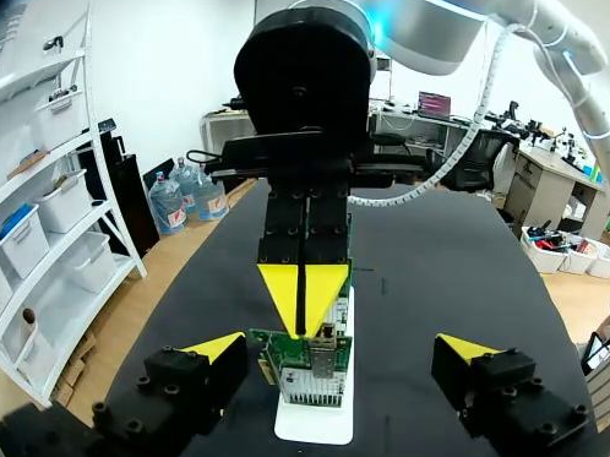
The surface at (176,93) appears at a camera distance of 2.081 m.
Between the surface at (500,304) and the surface at (256,431), the distance is 0.395 m.
How much farther the surface at (458,202) is than the surface at (314,237) from the camera: 0.468 m.
The surface at (266,273) has a depth from the camera of 0.126 m.
Looking through the camera, the surface at (500,304) is about 0.313 m away.
In this image, the depth of the surface at (256,431) is roughly 0.205 m.
As far as I can tell, the surface at (548,226) is 1.275 m from the camera.
As the crow flies, the surface at (314,237) to the surface at (266,273) is 0.030 m.
